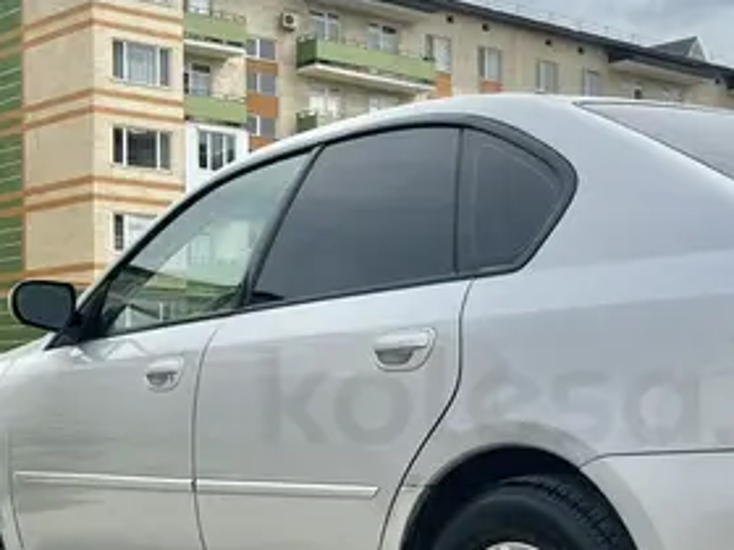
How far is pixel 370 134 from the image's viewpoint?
380 cm

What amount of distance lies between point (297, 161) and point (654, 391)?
164cm

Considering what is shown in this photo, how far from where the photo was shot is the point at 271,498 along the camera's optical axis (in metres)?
3.58

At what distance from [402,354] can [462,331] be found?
0.19 meters

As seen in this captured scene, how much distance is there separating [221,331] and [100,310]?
2.78 ft

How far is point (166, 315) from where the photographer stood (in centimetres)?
430

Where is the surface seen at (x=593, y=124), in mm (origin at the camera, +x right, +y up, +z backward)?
(493, 329, -3194)

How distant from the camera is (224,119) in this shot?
45.3 meters

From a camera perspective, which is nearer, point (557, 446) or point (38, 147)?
point (557, 446)

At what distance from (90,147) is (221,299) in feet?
129

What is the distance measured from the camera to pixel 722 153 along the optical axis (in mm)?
3092

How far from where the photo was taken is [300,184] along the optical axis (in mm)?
3982

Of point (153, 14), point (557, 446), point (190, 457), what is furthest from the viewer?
point (153, 14)

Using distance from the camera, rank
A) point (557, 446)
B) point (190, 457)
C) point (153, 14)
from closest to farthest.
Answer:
point (557, 446), point (190, 457), point (153, 14)

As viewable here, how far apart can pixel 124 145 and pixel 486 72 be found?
14.1 meters

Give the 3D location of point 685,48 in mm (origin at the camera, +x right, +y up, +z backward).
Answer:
(12113, 8665, -55643)

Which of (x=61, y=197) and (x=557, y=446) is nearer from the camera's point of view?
(x=557, y=446)

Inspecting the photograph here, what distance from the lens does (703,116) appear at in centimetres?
348

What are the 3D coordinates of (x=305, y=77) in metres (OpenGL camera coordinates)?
(-1.84, 6.17, -47.44)

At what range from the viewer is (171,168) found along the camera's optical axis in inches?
1722

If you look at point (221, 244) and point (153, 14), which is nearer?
point (221, 244)

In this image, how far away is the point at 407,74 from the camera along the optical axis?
4849 centimetres

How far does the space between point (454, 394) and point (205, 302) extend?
123cm
